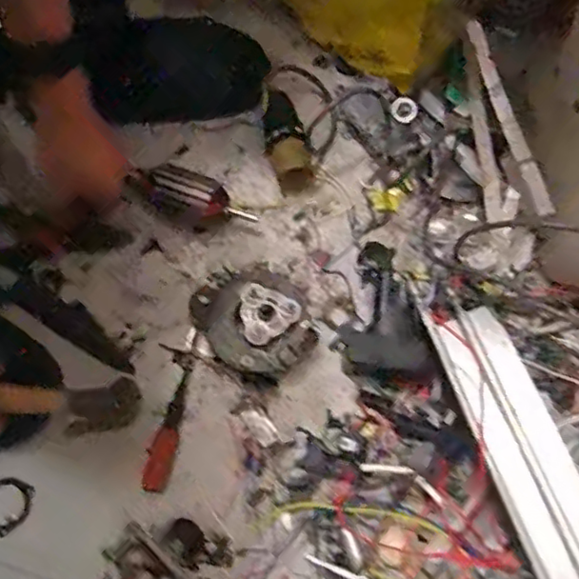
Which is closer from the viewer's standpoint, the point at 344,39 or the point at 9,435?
the point at 9,435

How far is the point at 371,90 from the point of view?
68.5 cm

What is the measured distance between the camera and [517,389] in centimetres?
57.4

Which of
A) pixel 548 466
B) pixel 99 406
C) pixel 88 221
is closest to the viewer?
pixel 548 466

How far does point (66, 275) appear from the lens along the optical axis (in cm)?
64.8

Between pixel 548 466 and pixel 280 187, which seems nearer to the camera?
pixel 548 466

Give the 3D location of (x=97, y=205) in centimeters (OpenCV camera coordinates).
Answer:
(-20.7, -9.1, 66.6)

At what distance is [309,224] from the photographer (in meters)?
0.68

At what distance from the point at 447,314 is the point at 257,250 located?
0.672 feet

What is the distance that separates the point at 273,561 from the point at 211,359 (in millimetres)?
195

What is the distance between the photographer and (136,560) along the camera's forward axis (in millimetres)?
523

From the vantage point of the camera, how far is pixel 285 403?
2.012 feet

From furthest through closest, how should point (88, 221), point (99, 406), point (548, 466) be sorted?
point (88, 221)
point (99, 406)
point (548, 466)

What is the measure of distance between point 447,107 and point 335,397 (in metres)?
0.33

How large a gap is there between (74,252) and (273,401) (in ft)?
0.86

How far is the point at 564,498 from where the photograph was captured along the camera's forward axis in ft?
1.73

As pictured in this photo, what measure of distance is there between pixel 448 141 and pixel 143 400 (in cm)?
41.4

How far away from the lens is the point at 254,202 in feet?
2.23

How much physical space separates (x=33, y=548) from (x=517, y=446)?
44.2 centimetres

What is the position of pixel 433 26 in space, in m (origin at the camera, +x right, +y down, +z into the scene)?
(0.150, -0.274, 0.643)

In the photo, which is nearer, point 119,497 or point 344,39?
point 119,497

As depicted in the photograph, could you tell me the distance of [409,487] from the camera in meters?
0.58

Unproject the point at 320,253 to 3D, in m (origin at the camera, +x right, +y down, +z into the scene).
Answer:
(0.033, -0.039, 0.667)
